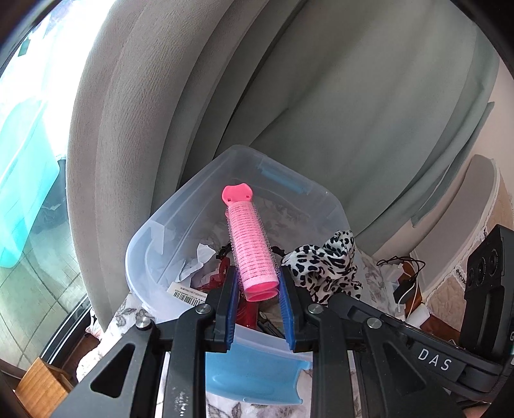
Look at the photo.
Prompt: Would sliding the charger near (405, 283) rightward in the image start closing the horizontal gap to the pink hair roller near (251, 244)?
A: no
B: yes
Response: A

Prompt: Which way would a fan aimed from the leopard-print scrunchie near (324, 267) at the charger near (405, 283) push the air, left or right as seen by the camera?
A: left
B: right
Response: B

Prompt: If this scene were split into depth-ordered layers for compositing, would the layer for the leopard-print scrunchie near (324, 267) sit below the layer for the charger near (405, 283)?
A: no
B: yes
Response: A

